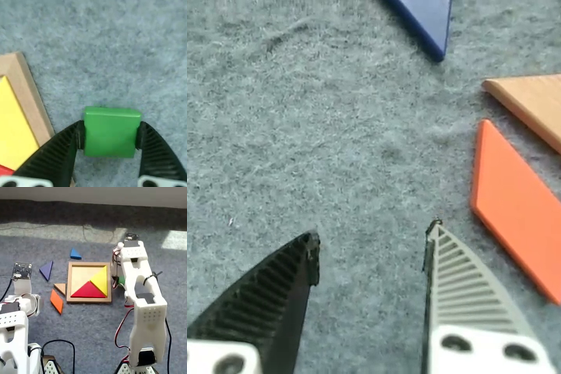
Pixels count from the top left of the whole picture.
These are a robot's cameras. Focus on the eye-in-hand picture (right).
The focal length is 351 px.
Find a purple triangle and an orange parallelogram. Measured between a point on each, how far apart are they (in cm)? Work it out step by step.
Purple triangle: pixel (426, 24), depth ≈ 13.5 cm
Orange parallelogram: pixel (519, 207), depth ≈ 13.1 cm
Offset in the image plane ≈ 7.7 cm
Depth offset = 13.5 − 13.1 = 0.4 cm
Total distance = √(offset in the image plane² + depth offset²) = √(7.7² + 0.4²) = 7.7 cm
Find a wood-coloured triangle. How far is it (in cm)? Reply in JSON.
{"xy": [549, 105], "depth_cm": 13.0}
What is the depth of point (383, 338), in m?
0.15
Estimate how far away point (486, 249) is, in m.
0.14
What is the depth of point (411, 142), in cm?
14.4
